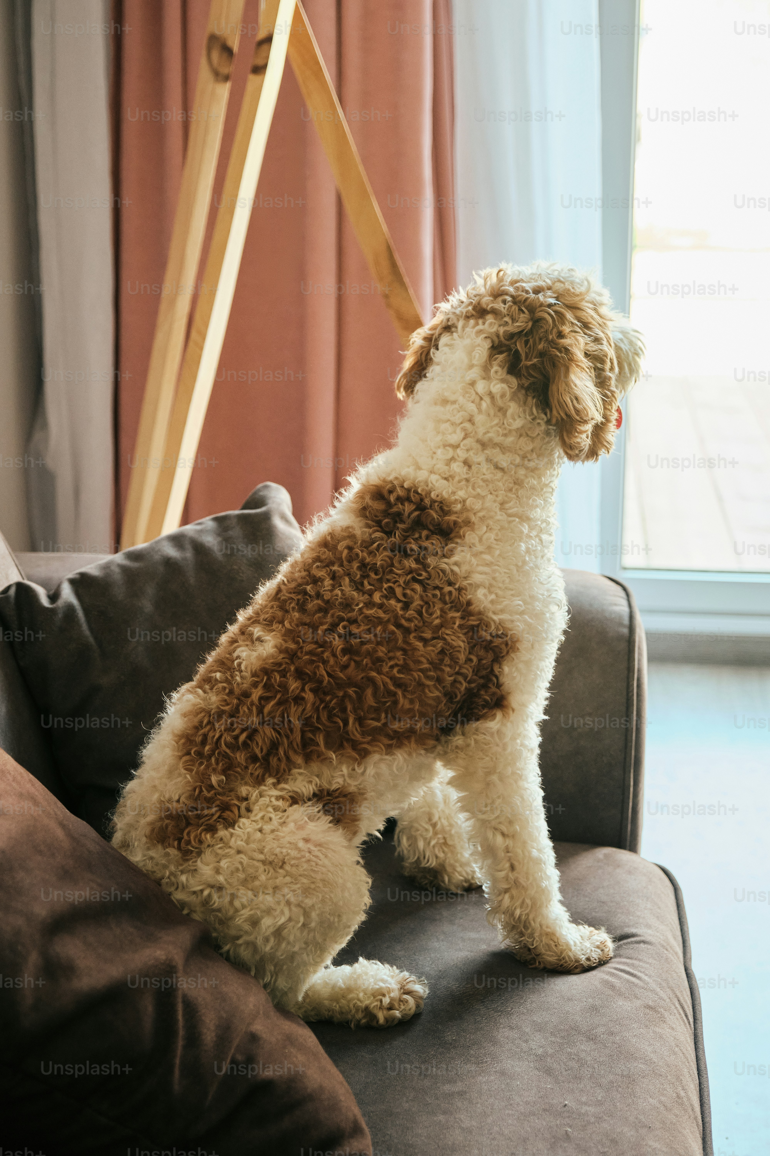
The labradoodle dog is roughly 25 centimeters across.
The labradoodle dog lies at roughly 90 centimeters from the camera.
